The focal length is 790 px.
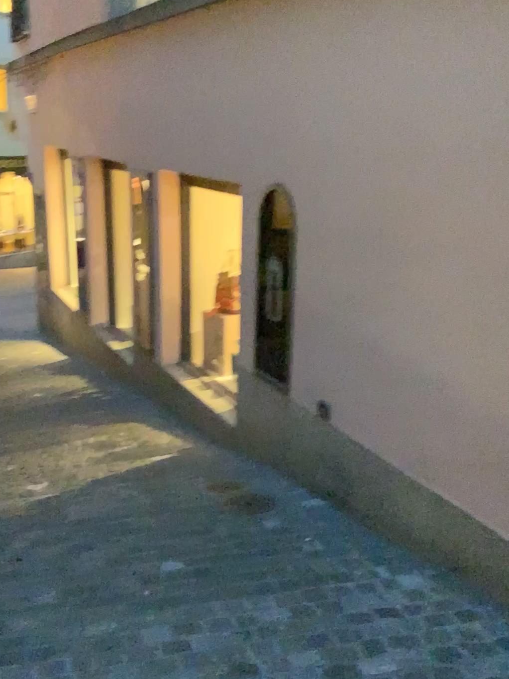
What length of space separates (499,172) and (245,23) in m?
2.41

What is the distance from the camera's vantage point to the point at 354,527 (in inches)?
138

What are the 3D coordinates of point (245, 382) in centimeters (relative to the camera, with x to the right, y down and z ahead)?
(-5, 26, 484)

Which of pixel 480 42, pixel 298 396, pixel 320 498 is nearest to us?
pixel 480 42

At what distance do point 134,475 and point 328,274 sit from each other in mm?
1550

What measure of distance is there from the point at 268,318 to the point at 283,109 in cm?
114

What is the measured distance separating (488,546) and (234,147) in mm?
2910

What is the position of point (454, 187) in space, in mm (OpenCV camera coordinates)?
(730, -551, 2876)

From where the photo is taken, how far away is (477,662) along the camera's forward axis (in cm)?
234

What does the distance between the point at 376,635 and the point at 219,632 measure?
1.68 feet

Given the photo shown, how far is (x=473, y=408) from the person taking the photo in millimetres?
2891

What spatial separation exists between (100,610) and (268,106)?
276cm

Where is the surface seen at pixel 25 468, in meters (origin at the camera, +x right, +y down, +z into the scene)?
(-1.29, 0.73, 4.50)

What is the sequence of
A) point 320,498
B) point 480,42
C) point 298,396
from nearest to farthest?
point 480,42 < point 320,498 < point 298,396

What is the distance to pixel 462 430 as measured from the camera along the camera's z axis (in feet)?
9.74

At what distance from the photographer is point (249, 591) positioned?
2894 millimetres

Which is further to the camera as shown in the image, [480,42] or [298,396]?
[298,396]

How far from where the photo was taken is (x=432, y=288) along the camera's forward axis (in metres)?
3.06

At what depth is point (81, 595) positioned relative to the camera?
2.91m

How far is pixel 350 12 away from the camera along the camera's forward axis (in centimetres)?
346

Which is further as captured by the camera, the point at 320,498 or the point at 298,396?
the point at 298,396

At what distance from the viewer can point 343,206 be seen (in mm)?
3630
